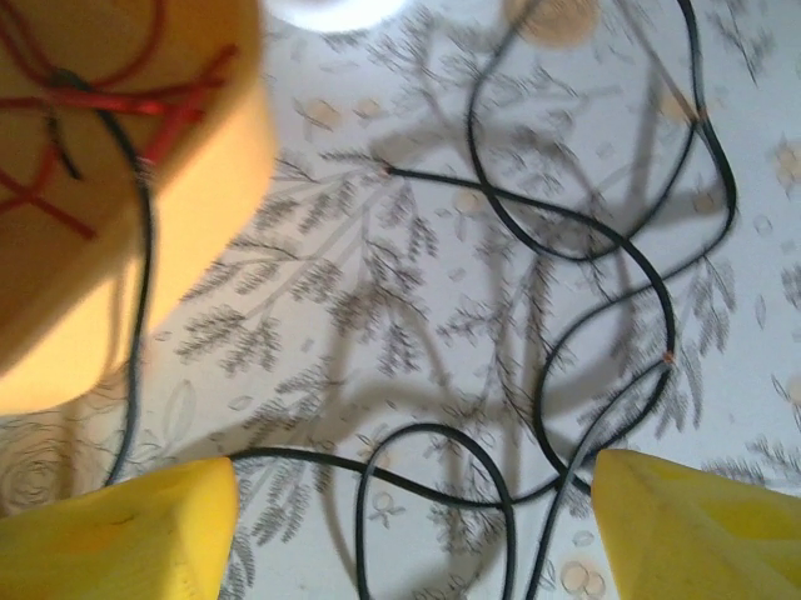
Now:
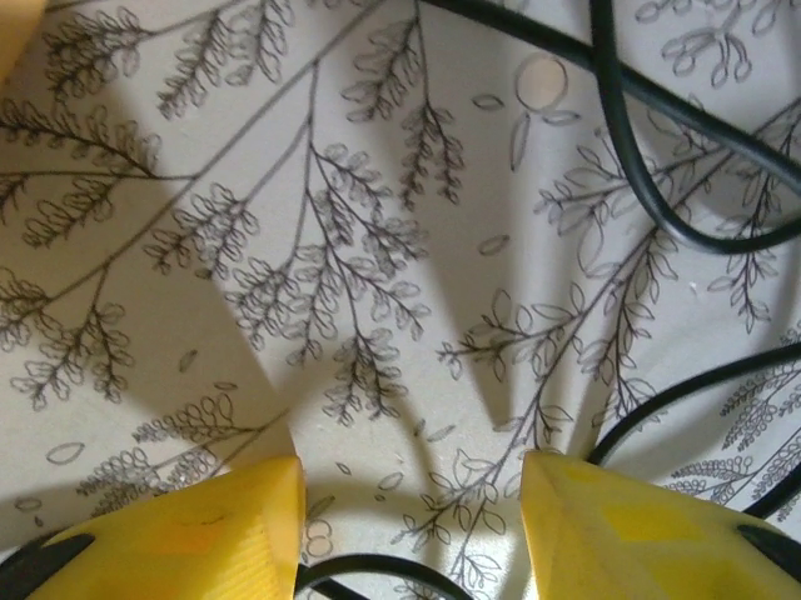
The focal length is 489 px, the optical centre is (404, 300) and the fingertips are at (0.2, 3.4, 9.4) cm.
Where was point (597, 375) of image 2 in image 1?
[528, 338]
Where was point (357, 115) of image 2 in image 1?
[385, 225]
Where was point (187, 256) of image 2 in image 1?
[310, 293]
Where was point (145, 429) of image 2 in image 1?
[283, 386]
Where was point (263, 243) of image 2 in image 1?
[345, 283]
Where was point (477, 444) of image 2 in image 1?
[467, 385]
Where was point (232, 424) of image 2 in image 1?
[329, 380]
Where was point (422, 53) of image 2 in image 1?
[411, 197]
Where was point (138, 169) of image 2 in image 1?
[290, 256]
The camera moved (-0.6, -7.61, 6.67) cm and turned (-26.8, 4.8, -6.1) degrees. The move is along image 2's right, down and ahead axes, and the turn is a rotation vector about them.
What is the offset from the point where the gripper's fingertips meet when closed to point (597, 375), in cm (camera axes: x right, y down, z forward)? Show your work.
Match in image 1: (528, 338)
Lens distortion: small
Corrected for the turn = (528, 338) rotated by (26.8, -4.8, 6.1) degrees = (500, 113)
Disparity in y = 113 - 375 = -262 px
Pixels from centre = 113 - 300 = -187 px
Depth = (focal length * move down - pixels from centre * move ahead) / disparity = (489 * (-7.61) - (-187) * 6.67) / (-262) = (-3721.29 - (-1247.29)) / (-262) = -2474 / (-262) = 9.4 cm
Right of the camera = (x - centre x) * depth / focal length = (597 - 404) * 9.4 / 489 = 3.7 cm
Down from the camera = (y - centre y) * depth / focal length = (375 - 300) * 9.4 / 489 = 1.4 cm
Offset = (right, down, depth) - fingertips = (3.7, 1.4, 9.4) - (0.2, 3.4, 9.4) = (3.5, -2.0, 0.0) cm
Would the fingertips close on that exact spot? maybe
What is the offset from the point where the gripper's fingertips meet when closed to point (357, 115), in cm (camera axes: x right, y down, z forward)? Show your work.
Match in image 1: (385, 225)
Lens distortion: small
Corrected for the turn = (385, 225) rotated by (26.8, -4.8, 6.1) degrees = (359, -55)
Disparity in y = -55 - 115 = -170 px
Pixels from centre = -55 - 300 = -355 px
Depth = (focal length * move down - pixels from centre * move ahead) / disparity = (489 * (-7.61) - (-355) * 6.67) / (-170) = (-3721.29 - (-2367.85)) / (-170) = -1353.44 / (-170) = 8.0 cm
Right of the camera = (x - centre x) * depth / focal length = (357 - 404) * 8.0 / 489 = -0.8 cm
Down from the camera = (y - centre y) * depth / focal length = (115 - 300) * 8.0 / 489 = -3.0 cm
Offset = (right, down, depth) - fingertips = (-0.8, -3.0, 8.0) - (0.2, 3.4, 9.4) = (-1.0, -6.4, -1.4) cm
Would the fingertips close on that exact spot? no
